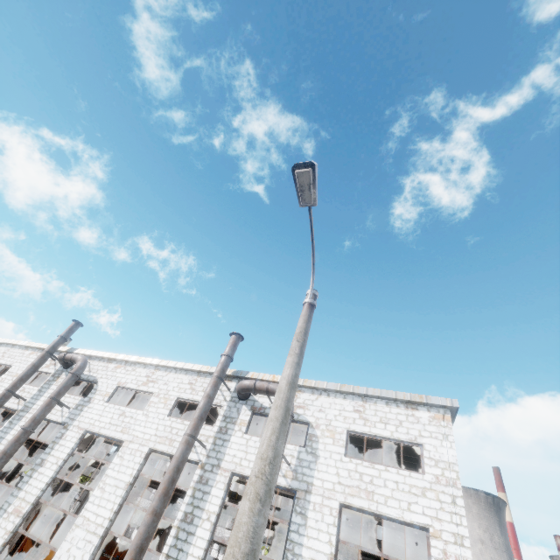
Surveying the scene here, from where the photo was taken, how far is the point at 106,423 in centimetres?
1497

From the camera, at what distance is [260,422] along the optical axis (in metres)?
19.5

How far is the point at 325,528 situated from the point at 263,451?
8769mm

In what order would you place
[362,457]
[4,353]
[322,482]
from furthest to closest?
[4,353], [362,457], [322,482]

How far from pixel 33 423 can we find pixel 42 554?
26.1 ft

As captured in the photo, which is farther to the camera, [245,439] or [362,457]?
[362,457]

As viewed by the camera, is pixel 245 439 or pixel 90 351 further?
pixel 90 351

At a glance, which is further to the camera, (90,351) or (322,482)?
(90,351)

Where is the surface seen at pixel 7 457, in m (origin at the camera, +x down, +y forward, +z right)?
(8.68, 13.72, -13.35)

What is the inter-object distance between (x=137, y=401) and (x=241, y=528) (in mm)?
25195

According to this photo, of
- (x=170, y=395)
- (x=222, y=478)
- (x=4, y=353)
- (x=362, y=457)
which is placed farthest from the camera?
(x=4, y=353)

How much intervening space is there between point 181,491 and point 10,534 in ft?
60.3

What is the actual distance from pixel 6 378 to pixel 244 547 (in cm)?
2541

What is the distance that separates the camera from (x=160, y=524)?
26594 mm

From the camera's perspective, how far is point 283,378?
4.62m

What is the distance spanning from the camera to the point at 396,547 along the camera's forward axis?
21719 mm

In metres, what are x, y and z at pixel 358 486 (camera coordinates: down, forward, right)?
(7.63, 10.37, 2.90)

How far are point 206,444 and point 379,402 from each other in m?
8.05

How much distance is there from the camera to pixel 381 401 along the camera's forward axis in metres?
12.4

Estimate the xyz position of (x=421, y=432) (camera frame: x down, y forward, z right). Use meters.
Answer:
(6.08, 11.16, 5.63)

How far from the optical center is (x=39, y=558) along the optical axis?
1562cm

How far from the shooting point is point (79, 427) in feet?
49.9

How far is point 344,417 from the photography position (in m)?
12.3
